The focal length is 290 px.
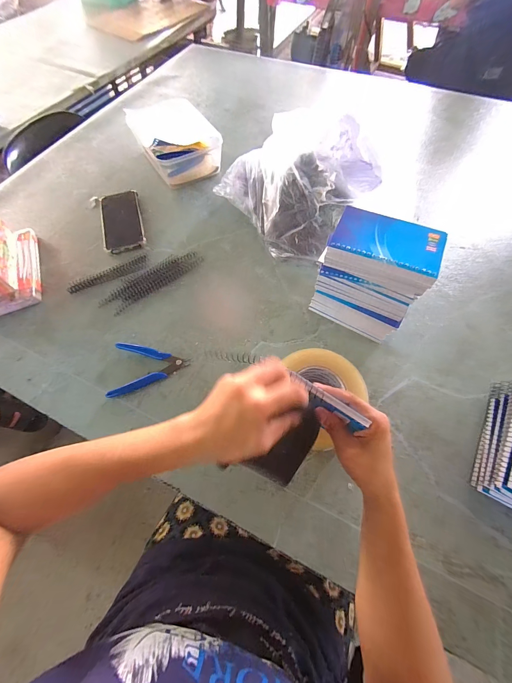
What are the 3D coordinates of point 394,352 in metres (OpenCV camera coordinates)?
(0.222, 0.017, 0.457)

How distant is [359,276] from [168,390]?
1.057 ft

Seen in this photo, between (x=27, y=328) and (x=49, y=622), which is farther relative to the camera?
(x=49, y=622)

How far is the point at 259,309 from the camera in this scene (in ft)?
1.67

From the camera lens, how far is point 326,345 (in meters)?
0.47

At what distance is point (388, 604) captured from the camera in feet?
0.90

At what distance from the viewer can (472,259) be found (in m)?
0.55

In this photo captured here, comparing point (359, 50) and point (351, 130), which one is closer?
point (351, 130)

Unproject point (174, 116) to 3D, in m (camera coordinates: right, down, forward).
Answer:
(-0.192, -0.532, 0.674)

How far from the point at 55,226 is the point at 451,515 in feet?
2.88

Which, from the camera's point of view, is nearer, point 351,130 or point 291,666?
point 291,666

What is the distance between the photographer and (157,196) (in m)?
0.66

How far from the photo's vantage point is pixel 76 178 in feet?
2.31

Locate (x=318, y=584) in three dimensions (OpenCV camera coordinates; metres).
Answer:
(0.099, 0.386, 0.454)

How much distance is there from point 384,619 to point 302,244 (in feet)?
1.66

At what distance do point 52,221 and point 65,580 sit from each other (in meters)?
1.22

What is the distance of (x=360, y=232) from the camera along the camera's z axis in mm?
361

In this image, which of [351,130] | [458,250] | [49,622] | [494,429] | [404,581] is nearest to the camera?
[404,581]

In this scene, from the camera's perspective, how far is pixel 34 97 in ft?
3.86

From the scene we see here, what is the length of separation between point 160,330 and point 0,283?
290 mm

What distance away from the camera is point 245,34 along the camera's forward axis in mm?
1906

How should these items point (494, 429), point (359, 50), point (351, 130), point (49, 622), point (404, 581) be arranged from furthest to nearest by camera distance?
point (359, 50) → point (49, 622) → point (351, 130) → point (494, 429) → point (404, 581)

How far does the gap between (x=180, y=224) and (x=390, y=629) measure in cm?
69.2
